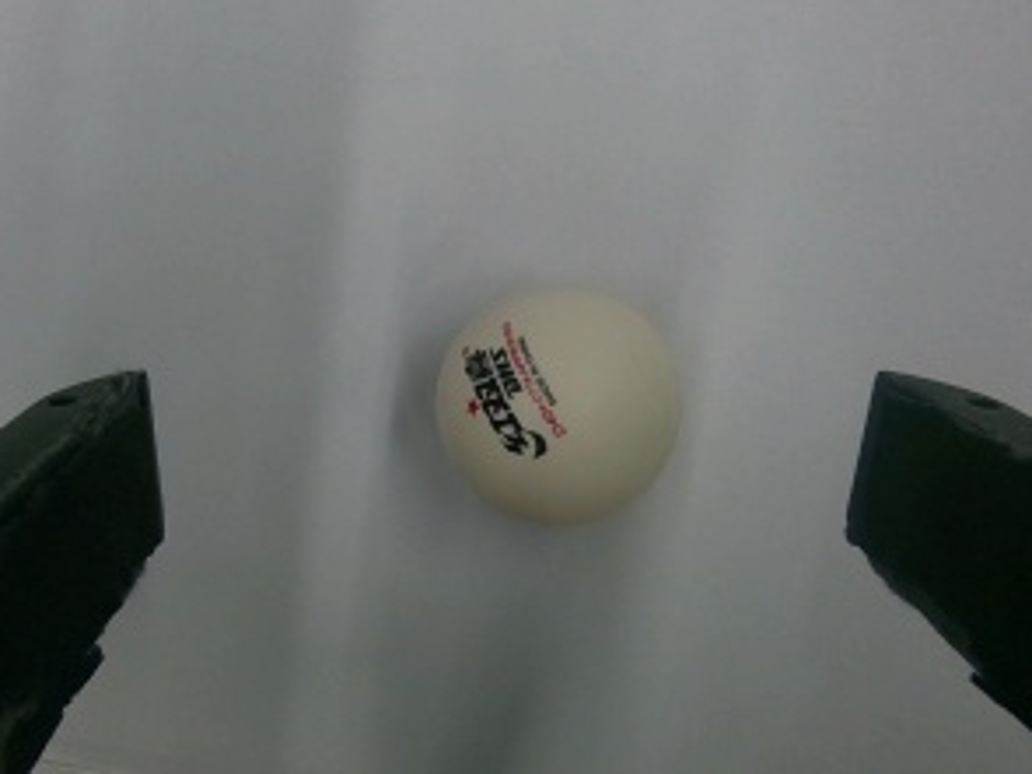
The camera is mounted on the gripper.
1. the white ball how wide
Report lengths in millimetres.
38 millimeters
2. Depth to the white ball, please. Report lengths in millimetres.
114 millimeters
